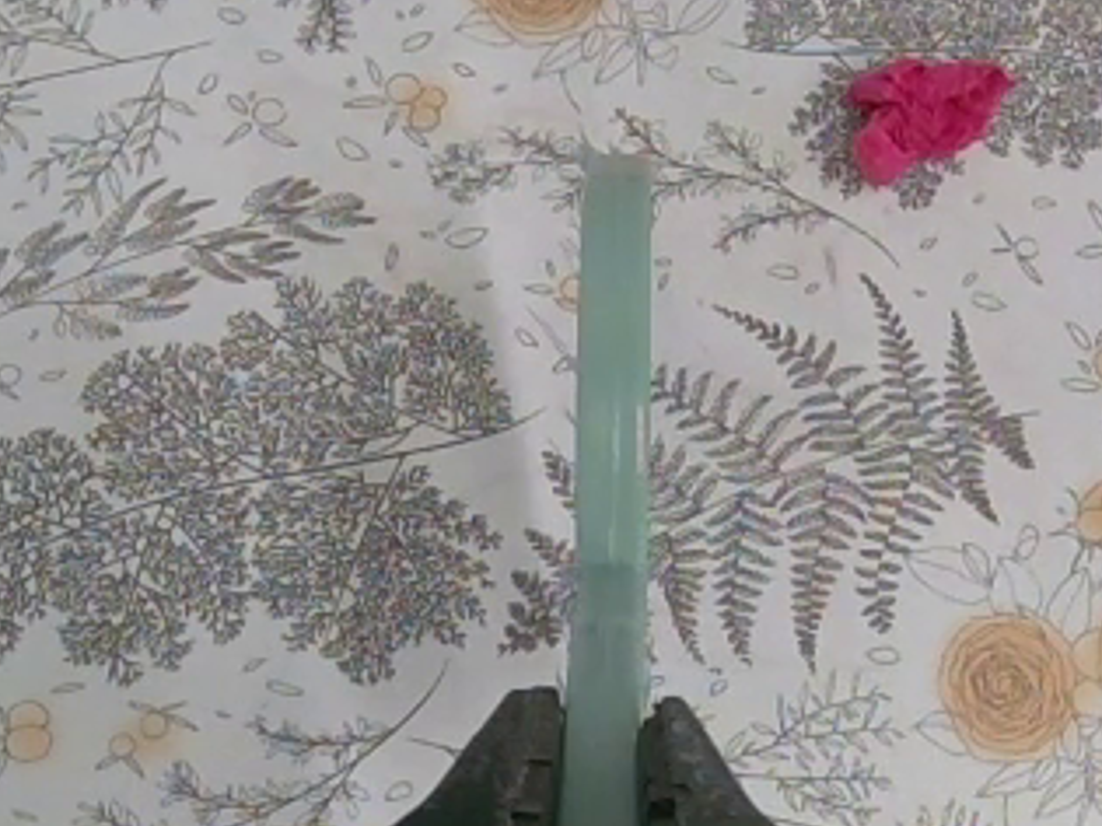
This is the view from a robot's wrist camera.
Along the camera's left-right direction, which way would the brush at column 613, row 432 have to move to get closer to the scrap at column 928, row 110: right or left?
right
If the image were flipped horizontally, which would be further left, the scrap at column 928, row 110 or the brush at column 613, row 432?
the scrap
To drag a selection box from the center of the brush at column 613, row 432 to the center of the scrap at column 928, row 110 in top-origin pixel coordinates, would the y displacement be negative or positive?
negative
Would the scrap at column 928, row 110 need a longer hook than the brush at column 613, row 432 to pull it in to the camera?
yes
